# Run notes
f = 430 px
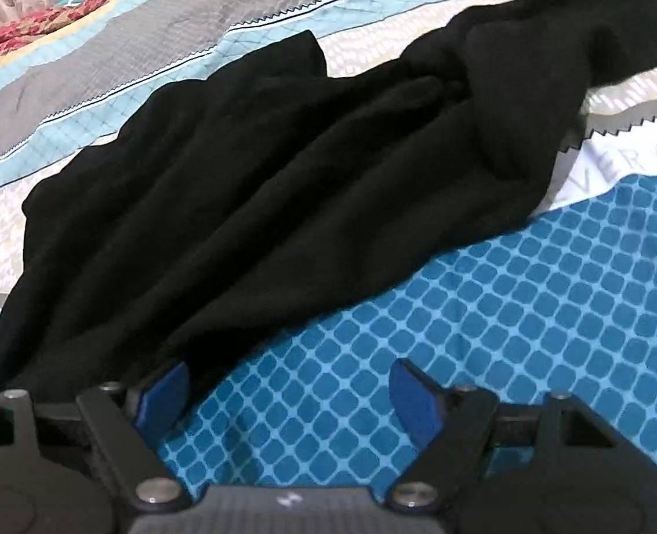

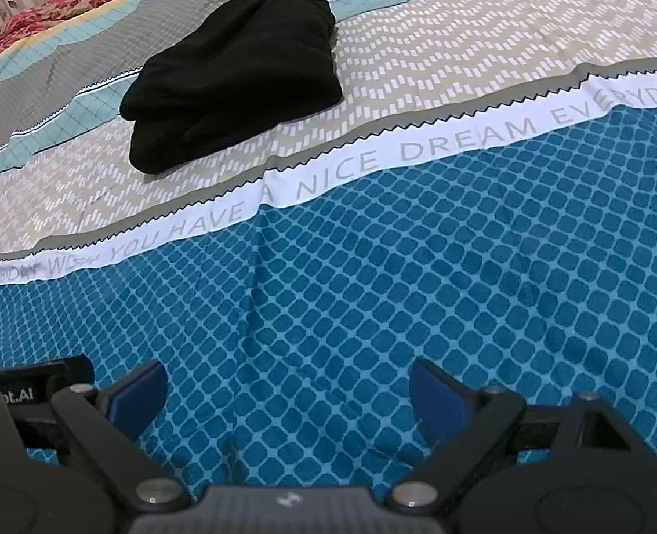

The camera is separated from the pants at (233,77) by 13 inches.
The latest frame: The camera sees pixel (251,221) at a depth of 11 inches.
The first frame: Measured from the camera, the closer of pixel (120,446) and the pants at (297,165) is pixel (120,446).
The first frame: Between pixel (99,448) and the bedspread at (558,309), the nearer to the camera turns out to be pixel (99,448).
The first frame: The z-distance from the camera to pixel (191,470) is 7 inches.
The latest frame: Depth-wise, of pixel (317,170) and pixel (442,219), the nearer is pixel (442,219).
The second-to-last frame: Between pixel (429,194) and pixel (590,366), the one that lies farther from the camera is pixel (429,194).
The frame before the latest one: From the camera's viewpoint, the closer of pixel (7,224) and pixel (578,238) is pixel (578,238).
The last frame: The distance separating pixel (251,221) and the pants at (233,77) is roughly 5 inches.
